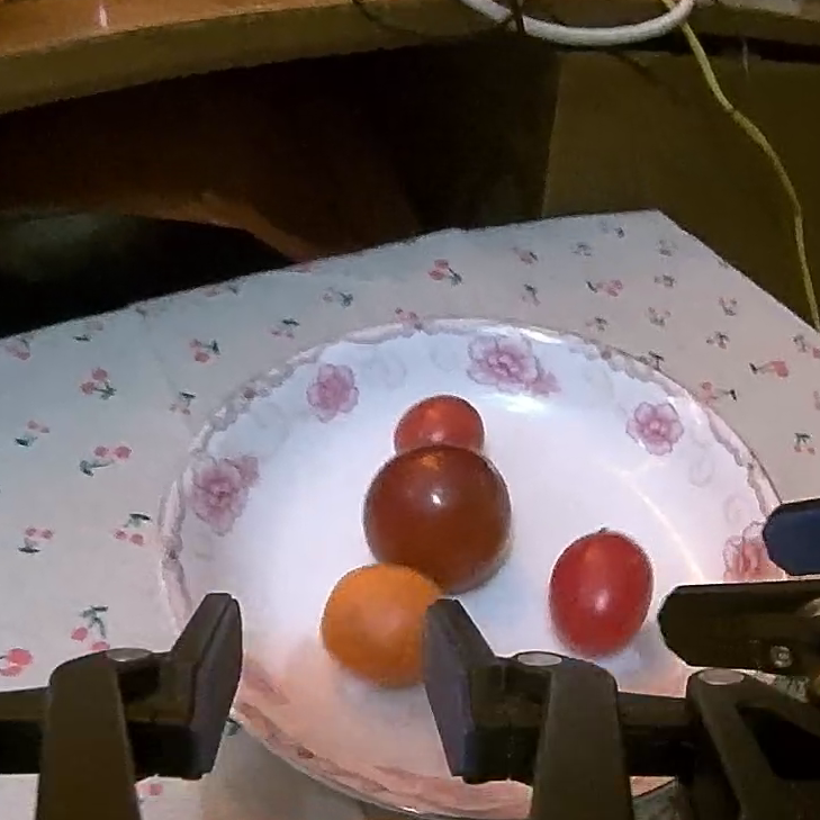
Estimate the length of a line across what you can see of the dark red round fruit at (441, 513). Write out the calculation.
Real size ≈ 4.3 cm
Opposite edges: (371, 481), (509, 546)
Apparent size = sqrt((509 - 371)^2 + (546 - 481)^2) = 153 px
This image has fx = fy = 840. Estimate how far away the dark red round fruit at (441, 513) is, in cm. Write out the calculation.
Depth = focal length * real size / apparent size = 840 * 4.3 / 153 = 23.6 cm
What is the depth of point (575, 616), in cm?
20.7
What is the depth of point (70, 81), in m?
0.280
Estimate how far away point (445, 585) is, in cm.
23.0
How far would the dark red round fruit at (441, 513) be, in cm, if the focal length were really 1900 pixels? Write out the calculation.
Depth = focal length * real size / apparent size = 1900 * 4.3 / 153 = 53.4 cm
